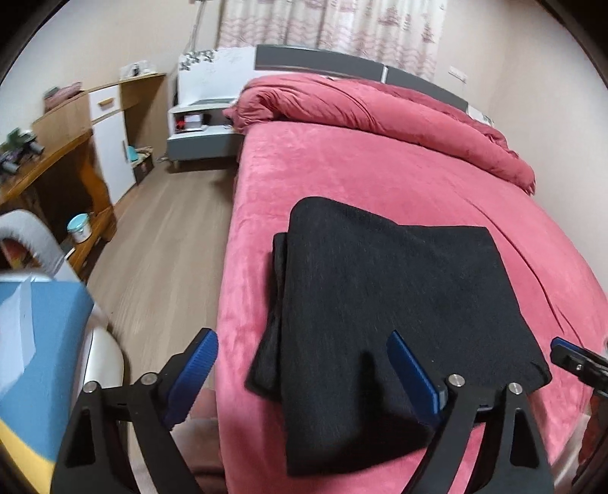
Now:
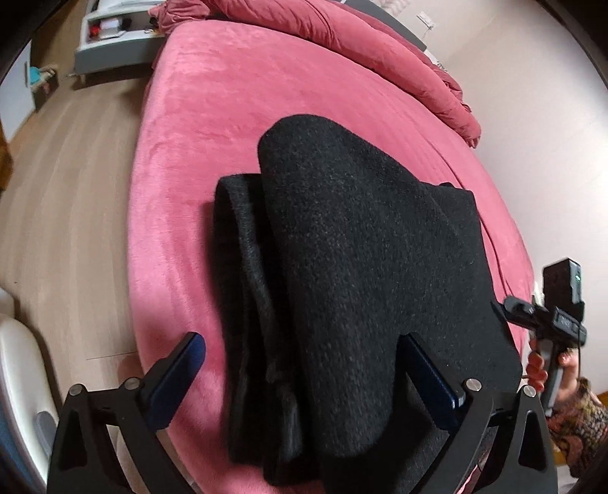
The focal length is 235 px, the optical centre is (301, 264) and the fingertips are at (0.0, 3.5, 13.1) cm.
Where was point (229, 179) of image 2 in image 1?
[277, 236]
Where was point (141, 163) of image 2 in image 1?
[234, 230]
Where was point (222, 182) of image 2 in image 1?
[274, 238]
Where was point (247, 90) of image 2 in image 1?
[301, 184]
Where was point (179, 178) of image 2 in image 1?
[255, 239]
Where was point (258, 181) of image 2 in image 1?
[286, 237]
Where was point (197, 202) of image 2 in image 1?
[264, 252]
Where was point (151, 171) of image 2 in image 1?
[239, 235]
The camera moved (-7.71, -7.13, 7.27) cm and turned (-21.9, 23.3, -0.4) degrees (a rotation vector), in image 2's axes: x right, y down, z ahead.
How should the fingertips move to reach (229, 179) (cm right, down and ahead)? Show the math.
Same point in image 1: (277, 236)
Lens distortion: too large to triangulate
Estimated depth ≈ 11.1 cm
Right of the camera ≈ -3.7 cm
Down from the camera ≈ -4.3 cm
Offset = (right, down, depth) - fingertips = (-3.7, -4.3, 11.1) - (0.0, 3.5, 13.1) = (-3.7, -7.8, -2.0) cm
Between the fingers? no
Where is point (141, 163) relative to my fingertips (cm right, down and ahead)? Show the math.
Same point in image 1: (234, 230)
Lens distortion: too large to triangulate
Estimated depth ≈ 13.6 cm
Right of the camera ≈ -12.2 cm
Down from the camera ≈ -7.7 cm
Offset = (right, down, depth) - fingertips = (-12.2, -7.7, 13.6) - (0.0, 3.5, 13.1) = (-12.2, -11.2, 0.5) cm
Between the fingers? no
